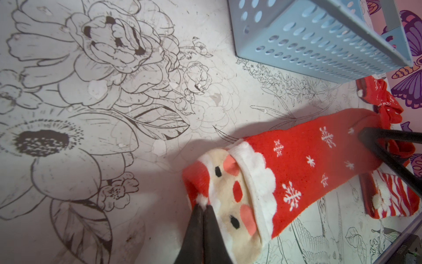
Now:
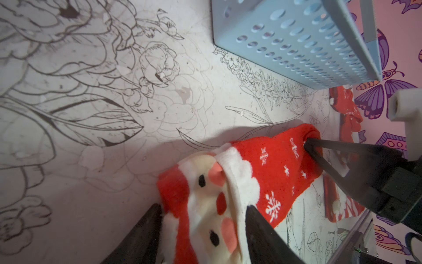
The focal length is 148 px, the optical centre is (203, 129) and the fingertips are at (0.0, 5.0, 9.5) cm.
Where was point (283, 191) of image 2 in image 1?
[305, 181]
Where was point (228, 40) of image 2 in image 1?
[248, 51]
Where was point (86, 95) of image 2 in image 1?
[153, 104]
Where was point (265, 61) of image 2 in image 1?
[282, 64]
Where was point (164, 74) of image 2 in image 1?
[201, 84]
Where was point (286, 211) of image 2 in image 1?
[310, 202]
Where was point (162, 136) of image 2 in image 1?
[203, 132]
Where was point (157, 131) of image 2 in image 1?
[199, 128]
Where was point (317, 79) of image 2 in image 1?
[339, 73]
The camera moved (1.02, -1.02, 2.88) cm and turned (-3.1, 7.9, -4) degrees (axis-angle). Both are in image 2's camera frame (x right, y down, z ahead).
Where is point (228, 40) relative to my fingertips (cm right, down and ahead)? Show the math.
In image 1: (248, 51)
Lens distortion: small
Without the rotation = (248, 51) rotated by (3.1, -7.9, 4) degrees = (233, 46)
Disparity in y = 46 − 40 = 6 px, too small to triangulate
Depth ≈ 13.0 cm
Right of the camera ≈ 2.2 cm
Down from the camera ≈ -7.3 cm
From the fingertips = (right, down, depth) − fingertips = (2.2, -7.3, 13.0) − (0.0, 5.0, 9.5) = (2.2, -12.3, 3.5) cm
Would the fingertips close on that exact spot? no
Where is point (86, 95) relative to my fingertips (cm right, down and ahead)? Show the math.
In image 1: (153, 104)
Lens distortion: small
Without the rotation = (153, 104) rotated by (3.1, -7.9, 4) degrees = (131, 90)
Disparity in x = 131 − 86 = 45 px
Pixels from centre = 131 − 203 = -72 px
Depth = (focal length × move right − pixels from centre × move ahead) / disparity = (148 × 1.02 − (-72) × 2.88) / 45 = (150.96 − (-207.36)) / 45 = 358.32 / 45 = 8.0 cm
Right of the camera = (x − centre x) × depth / focal length = (86 − 203) × 8.0 / 148 = -6.3 cm
Down from the camera = (y − centre y) × depth / focal length = (95 − 129) × 8.0 / 148 = -1.8 cm
From the fingertips = (right, down, depth) − fingertips = (-6.3, -1.8, 8.0) − (0.0, 5.0, 9.5) = (-6.3, -6.8, -1.5) cm
Would the fingertips close on that exact spot? no
